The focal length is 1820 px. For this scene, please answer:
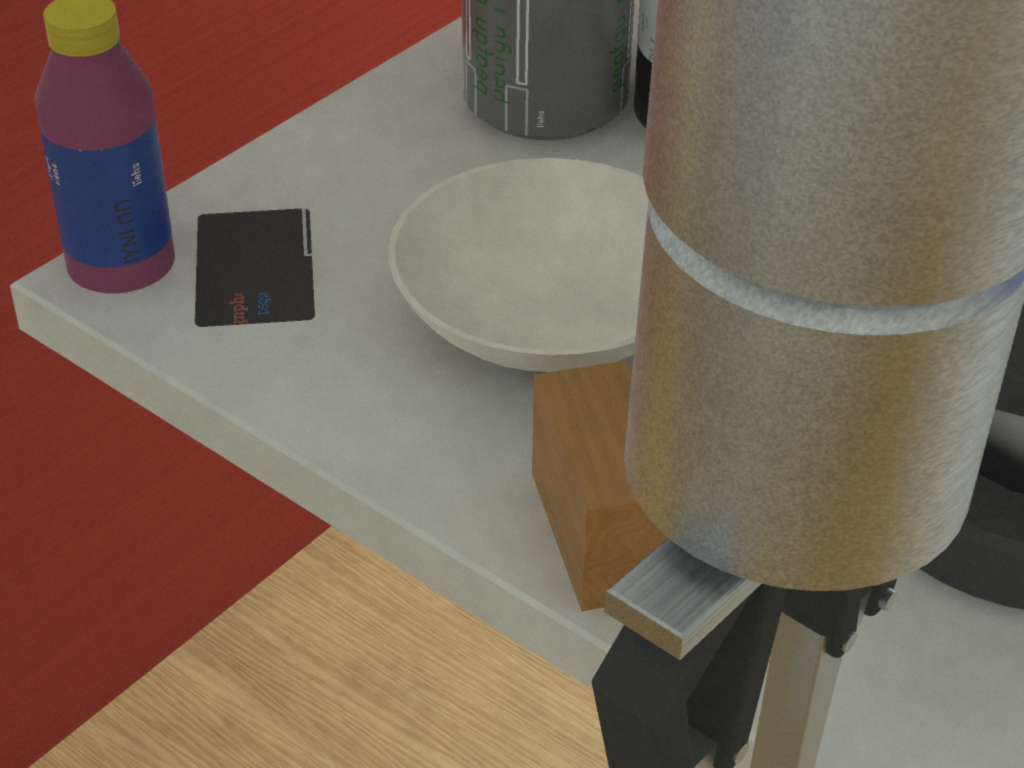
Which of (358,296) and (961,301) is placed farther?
(358,296)

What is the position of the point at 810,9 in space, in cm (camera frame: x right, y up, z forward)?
(3.7, 4.7, 22.8)

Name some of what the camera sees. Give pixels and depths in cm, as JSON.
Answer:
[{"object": "card", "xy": [254, 268], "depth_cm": 84.8}, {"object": "bottle", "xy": [102, 152], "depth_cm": 78.4}]

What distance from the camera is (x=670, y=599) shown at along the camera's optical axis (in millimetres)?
294

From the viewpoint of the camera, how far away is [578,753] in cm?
160.7

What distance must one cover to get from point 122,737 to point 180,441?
277 millimetres

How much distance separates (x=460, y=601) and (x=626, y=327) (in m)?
0.158

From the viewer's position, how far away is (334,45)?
4.907ft

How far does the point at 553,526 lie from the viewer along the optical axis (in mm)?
719

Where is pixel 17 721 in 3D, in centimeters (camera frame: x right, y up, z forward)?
(-42.2, -28.8, 154.9)

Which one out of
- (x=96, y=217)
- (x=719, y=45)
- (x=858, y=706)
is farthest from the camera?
(x=96, y=217)

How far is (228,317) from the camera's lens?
2.693 feet

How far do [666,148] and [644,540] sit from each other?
42.4 centimetres

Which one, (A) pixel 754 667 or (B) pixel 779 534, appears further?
(A) pixel 754 667

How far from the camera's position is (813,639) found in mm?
355

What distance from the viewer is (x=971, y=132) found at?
0.236 m

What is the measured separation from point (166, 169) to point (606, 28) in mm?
594

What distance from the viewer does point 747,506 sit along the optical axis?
0.931 feet
